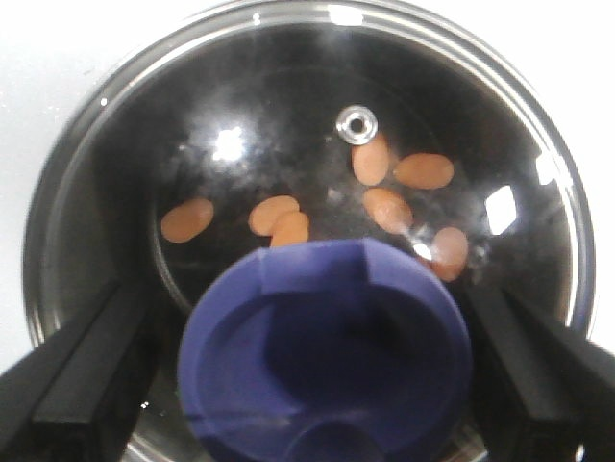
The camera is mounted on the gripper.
<question>Pick the farther one: the spot at (84, 267) or the spot at (423, 149).</question>
<answer>the spot at (423, 149)</answer>
<question>What's the z-distance of the spot at (176, 413) from the camera? A rough figure will do. Write numbers in words.</question>
<answer>fifteen centimetres</answer>
<question>Are the camera and the spot at (288, 83) separated by more than 40 centimetres? Reply YES or NO.</question>
<answer>NO</answer>
<question>How far is the spot at (31, 57) from where the picture was taken? A rough figure will do. Write numbers in words.</question>
<answer>twenty-one centimetres</answer>
<question>depth of the spot at (115, 85)
A rough figure will do. Write numbers in words.</question>
<answer>fourteen centimetres</answer>
<question>In this picture, how far from the camera is the spot at (94, 185)? A rough figure will do. Write numbers in words.</question>
<answer>sixteen centimetres</answer>
